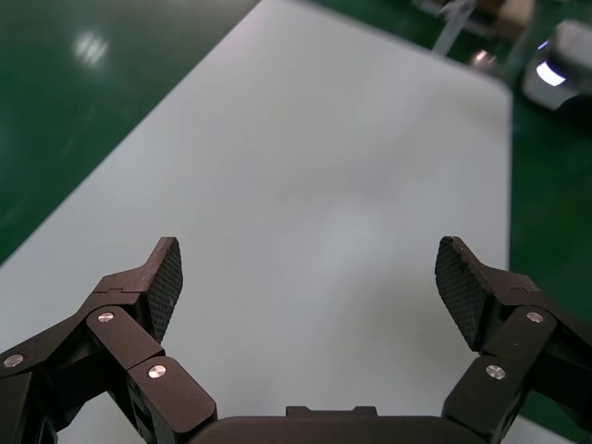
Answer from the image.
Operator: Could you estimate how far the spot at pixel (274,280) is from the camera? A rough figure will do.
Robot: 19 inches
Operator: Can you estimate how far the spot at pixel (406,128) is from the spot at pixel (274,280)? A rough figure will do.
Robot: 16 inches
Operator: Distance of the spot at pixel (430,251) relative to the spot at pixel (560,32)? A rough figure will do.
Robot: 70 inches
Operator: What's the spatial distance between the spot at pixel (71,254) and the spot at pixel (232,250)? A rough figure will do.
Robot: 7 inches
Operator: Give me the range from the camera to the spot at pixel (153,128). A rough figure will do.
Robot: 23 inches
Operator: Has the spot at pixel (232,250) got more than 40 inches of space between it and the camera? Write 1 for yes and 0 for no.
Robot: 0
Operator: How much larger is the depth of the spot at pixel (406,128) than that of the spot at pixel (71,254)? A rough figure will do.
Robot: 11 inches
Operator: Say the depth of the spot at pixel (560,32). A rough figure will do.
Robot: 71 inches
